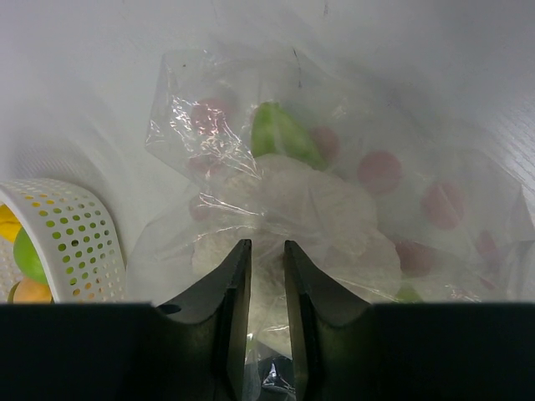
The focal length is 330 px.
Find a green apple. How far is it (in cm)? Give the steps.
Position in the image: (27, 259)
Edges: (16, 237), (38, 282)
Apparent size = √((38 − 16)² + (282 − 237)²) = 50 px
Physical size ≈ 4.9 cm
Depth = focal length × physical size ÷ apparent size = 330 × 4.9 ÷ 50 = 32.3 cm
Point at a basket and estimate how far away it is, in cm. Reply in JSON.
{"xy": [69, 227], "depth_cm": 30.2}
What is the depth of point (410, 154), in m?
0.180
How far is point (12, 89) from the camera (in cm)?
38.6
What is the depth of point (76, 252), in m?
0.303
